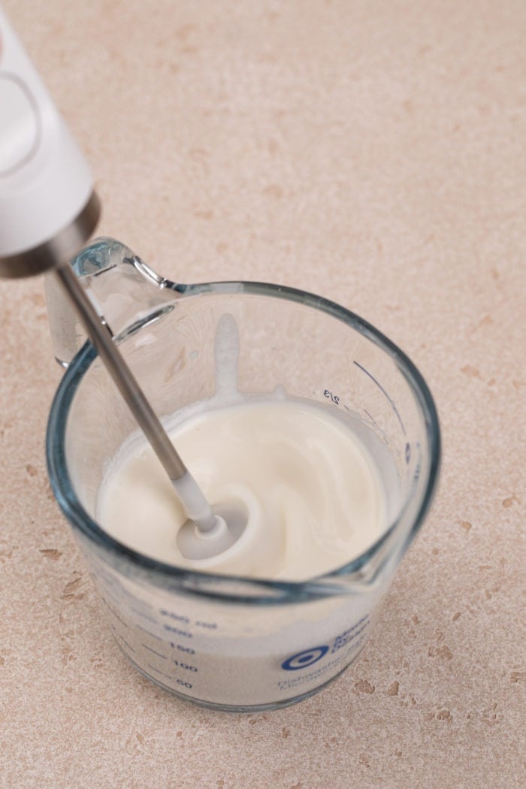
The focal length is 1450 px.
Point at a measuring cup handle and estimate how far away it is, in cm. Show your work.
Location: (107, 294)
Edges: (49, 329), (152, 269)
Apparent size = √((152 − 49)² + (329 − 269)²) = 119 px
Physical size ≈ 3.5 cm
Depth = focal length × physical size / apparent size = 1450 × 3.5 / 119 = 42.6 cm
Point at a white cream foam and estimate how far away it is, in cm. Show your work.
Location: (265, 468)
Edges: (101, 489), (381, 489)
Apparent size = 381 − 101 = 280 px
Physical size ≈ 8.7 cm
Depth = focal length × physical size / apparent size = 1450 × 8.7 / 280 = 45.1 cm
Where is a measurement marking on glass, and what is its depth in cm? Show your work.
Location: (383, 392)
Edges: (355, 359), (404, 435)
Apparent size = √((404 − 355)² + (435 − 359)²) = 90 px
Physical size ≈ 2.8 cm
Depth = focal length × physical size / apparent size = 1450 × 2.8 / 90 = 45.1 cm
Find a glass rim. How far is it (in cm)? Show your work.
Location: (201, 577)
Edges: (55, 494), (440, 438)
Apparent size = √((440 − 55)² + (494 − 438)²) = 389 px
Physical size ≈ 10.7 cm
Depth = focal length × physical size / apparent size = 1450 × 10.7 / 389 = 39.9 cm
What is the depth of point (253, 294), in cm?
44.5
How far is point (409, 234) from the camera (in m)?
0.579
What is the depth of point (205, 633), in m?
0.396
